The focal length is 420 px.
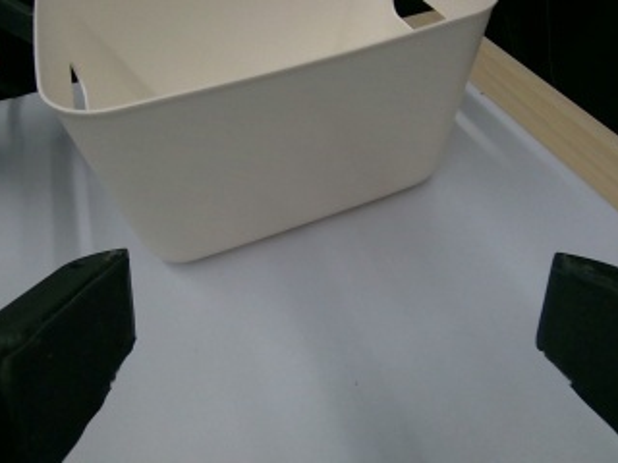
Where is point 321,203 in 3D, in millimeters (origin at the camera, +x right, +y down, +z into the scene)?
(9, -20, 304)

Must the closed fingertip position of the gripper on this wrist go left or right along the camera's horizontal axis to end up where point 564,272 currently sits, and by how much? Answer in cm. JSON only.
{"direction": "right", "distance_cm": 4.5}

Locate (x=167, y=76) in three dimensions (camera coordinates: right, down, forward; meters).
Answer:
(-0.127, -0.138, 0.367)

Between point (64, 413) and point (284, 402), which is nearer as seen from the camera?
point (64, 413)

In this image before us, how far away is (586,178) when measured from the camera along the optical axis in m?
0.386

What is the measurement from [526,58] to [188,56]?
129.9cm

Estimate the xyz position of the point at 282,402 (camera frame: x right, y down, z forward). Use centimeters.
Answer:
(-1.6, 10.2, 24.9)

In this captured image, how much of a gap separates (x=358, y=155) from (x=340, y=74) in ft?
0.226

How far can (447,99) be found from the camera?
272mm

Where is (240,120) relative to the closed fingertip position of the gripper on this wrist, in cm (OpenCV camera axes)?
(-4.0, -6.6, 10.3)

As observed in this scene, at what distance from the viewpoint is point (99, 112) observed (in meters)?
0.185

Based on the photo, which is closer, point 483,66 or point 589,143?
point 589,143

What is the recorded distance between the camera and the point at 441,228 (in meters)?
0.324

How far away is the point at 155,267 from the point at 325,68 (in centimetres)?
19.1

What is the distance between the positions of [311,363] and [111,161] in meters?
0.166

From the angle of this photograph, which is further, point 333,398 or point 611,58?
point 611,58

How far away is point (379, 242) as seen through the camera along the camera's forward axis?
1.041ft

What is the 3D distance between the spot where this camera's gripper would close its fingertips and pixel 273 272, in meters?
0.194

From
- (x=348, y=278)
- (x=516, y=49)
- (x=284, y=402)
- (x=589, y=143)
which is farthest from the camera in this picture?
(x=516, y=49)

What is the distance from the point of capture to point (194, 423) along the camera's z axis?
0.796 feet

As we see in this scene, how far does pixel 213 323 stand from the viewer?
280 mm

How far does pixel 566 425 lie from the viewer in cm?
24.0

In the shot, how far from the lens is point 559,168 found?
14.20 inches

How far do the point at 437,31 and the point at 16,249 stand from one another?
337 mm

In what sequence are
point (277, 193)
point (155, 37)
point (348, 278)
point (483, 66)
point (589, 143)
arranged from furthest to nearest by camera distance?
1. point (483, 66)
2. point (589, 143)
3. point (155, 37)
4. point (348, 278)
5. point (277, 193)

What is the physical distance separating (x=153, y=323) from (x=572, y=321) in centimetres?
25.8

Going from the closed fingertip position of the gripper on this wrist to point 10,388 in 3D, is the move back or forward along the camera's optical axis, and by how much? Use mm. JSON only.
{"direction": "back", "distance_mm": 61}
